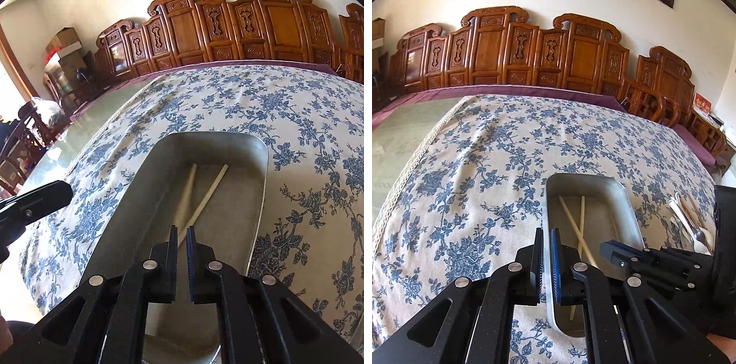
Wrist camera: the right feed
the flowered cloth seen at (x=498, y=157) camera depth - 0.334 m
the carved wooden chairs seen at (x=520, y=53) camera depth - 0.974 m
pixel (x=414, y=185) camera depth - 0.246 m
pixel (x=607, y=282) camera depth - 0.067 m
pixel (x=451, y=140) camera depth - 0.355 m
